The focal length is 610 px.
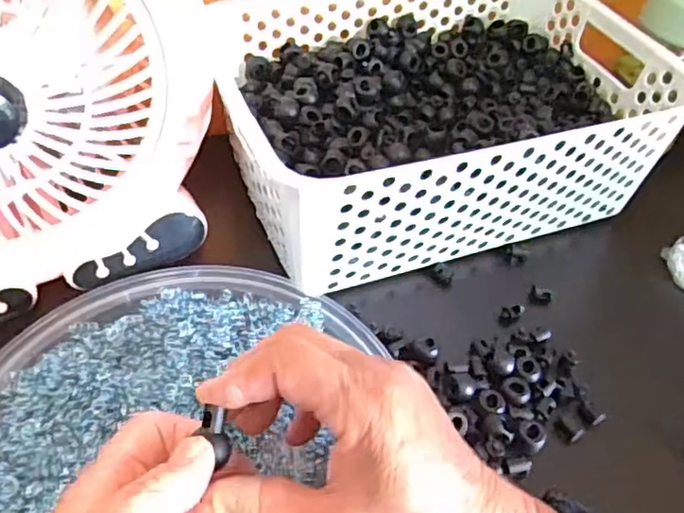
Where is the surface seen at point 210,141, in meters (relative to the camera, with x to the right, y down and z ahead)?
(-0.091, -0.080, 0.425)

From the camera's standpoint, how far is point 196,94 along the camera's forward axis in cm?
36.2

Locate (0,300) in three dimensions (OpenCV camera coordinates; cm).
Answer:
(-19.8, 2.6, 35.8)

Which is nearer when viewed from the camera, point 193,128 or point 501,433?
point 501,433

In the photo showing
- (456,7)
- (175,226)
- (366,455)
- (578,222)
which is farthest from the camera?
(456,7)

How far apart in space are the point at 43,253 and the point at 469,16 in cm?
38.0

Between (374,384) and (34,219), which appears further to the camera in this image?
(34,219)

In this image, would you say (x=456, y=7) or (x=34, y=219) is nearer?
(x=34, y=219)

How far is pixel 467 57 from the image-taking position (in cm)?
51.0

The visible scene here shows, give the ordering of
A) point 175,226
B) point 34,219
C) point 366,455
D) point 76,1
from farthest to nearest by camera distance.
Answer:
point 175,226
point 34,219
point 76,1
point 366,455

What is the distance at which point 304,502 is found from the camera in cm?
22.6

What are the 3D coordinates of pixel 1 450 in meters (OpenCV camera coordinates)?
(-0.170, 0.096, 0.309)

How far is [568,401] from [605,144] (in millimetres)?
161

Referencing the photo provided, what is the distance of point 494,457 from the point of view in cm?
32.7

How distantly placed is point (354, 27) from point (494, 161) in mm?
200

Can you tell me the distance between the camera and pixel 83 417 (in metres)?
0.325

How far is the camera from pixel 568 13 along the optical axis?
50.4 cm

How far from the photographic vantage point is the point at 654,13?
0.467 metres

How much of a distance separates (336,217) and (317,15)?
0.206 metres

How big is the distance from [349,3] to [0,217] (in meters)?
0.291

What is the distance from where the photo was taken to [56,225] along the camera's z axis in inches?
14.32

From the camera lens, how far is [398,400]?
22.4 cm

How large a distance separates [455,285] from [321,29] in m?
0.222
